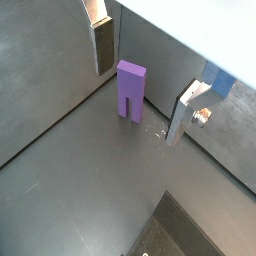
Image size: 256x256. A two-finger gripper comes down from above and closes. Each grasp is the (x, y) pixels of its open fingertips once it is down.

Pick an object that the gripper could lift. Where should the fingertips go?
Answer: [[115, 89], [145, 79]]

